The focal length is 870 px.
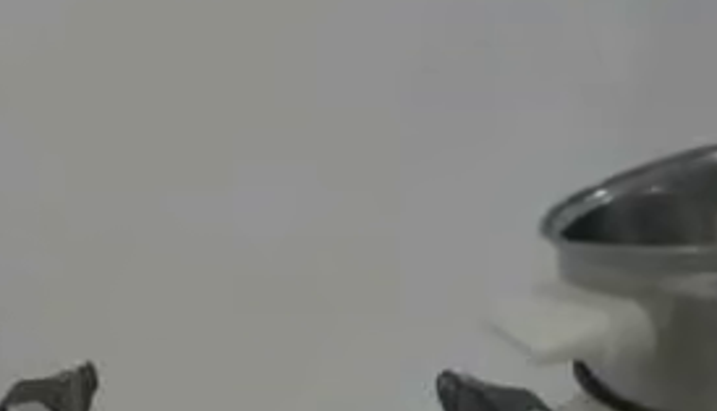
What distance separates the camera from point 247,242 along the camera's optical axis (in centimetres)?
71.0

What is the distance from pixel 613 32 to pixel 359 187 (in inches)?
9.43

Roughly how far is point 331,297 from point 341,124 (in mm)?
142

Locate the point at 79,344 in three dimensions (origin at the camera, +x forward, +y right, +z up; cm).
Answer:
(70.1, -23.4, -11.6)

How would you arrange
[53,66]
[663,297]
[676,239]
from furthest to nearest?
[53,66]
[676,239]
[663,297]

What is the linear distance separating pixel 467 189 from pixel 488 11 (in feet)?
0.477

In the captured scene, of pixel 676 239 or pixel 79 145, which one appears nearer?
pixel 676 239

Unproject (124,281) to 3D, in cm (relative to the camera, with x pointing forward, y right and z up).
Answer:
(70.2, -19.6, -6.3)

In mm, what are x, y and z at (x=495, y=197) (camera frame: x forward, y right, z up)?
(728, 109, 7)

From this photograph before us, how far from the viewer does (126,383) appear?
27.80 inches

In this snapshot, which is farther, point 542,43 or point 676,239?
point 542,43

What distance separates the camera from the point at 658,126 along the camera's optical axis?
739mm

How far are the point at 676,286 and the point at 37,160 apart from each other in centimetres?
52.5

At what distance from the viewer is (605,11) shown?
0.729 m

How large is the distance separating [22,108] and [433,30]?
345 millimetres

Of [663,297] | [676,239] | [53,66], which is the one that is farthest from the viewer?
[53,66]

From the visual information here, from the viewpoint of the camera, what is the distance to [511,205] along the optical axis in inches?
28.74

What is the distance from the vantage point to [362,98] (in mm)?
713

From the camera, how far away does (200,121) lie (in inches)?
27.60

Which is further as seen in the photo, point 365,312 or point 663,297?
point 365,312

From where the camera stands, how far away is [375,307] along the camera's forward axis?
2.372 ft

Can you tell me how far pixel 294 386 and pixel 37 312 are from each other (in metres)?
0.223

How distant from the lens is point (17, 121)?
0.686 m
